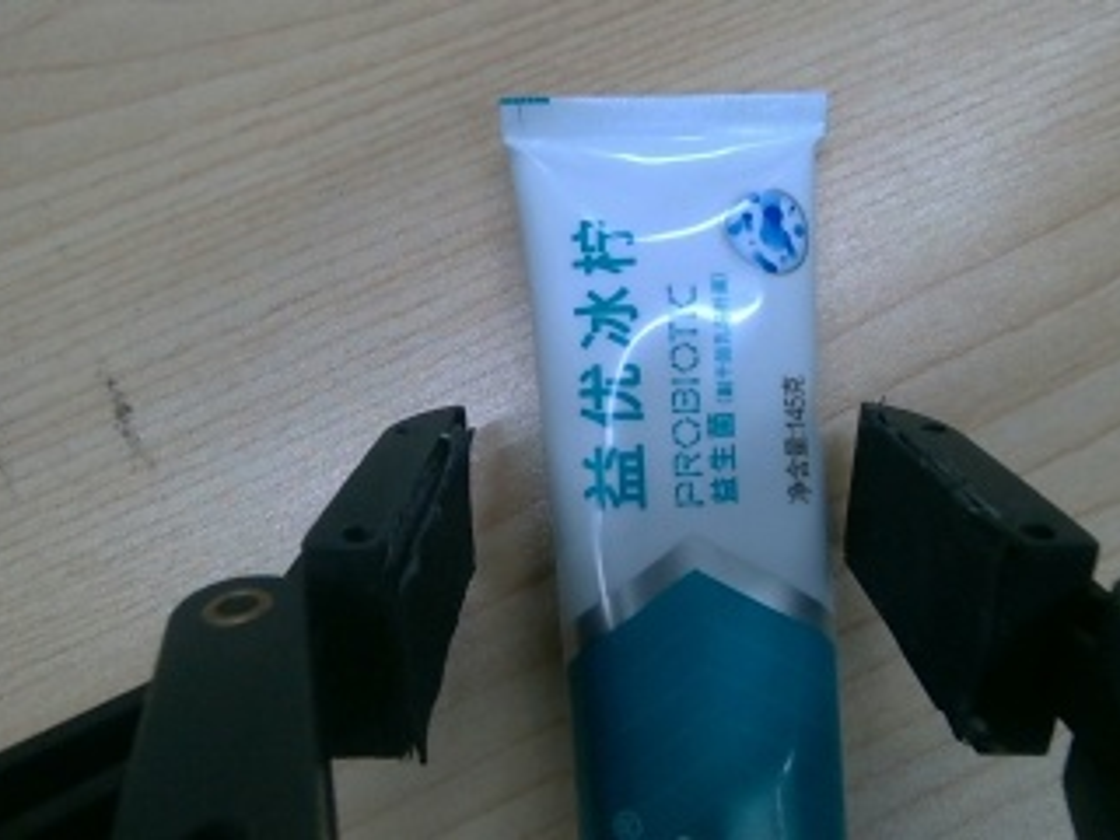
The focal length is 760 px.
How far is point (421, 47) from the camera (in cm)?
12.0
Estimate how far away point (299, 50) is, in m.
0.121
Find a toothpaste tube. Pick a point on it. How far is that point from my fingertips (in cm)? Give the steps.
Where the fingertips would meet: pixel (649, 470), depth ~ 11.4 cm
Toothpaste tube: pixel (663, 180), depth ~ 10.3 cm
Ahead = object depth - fingertip depth = 10.3 - 11.4 = -1.1 cm
Right of the fingertips ~ 0.1 cm
Down from the fingertips ~ -4.0 cm
Distance = sqrt(ahead**2 + right**2 + down**2) = sqrt((-1.1)**2 + 0.1**2 + (-4.0)**2) = 4.1 cm
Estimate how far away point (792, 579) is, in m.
0.095
